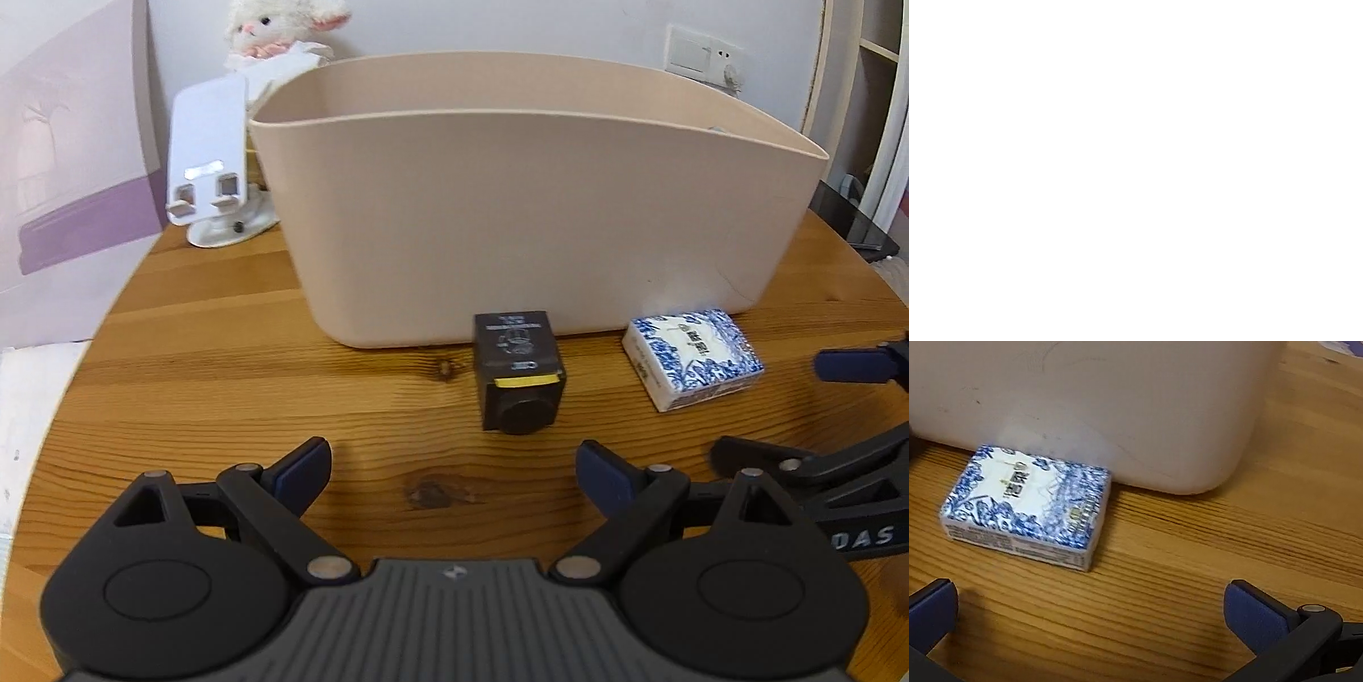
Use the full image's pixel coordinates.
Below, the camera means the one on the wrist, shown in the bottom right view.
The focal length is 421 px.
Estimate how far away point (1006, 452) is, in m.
0.189
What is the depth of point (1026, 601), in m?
0.161
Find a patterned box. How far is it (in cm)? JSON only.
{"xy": [1027, 505], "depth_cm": 16.7}
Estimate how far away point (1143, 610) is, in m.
0.161
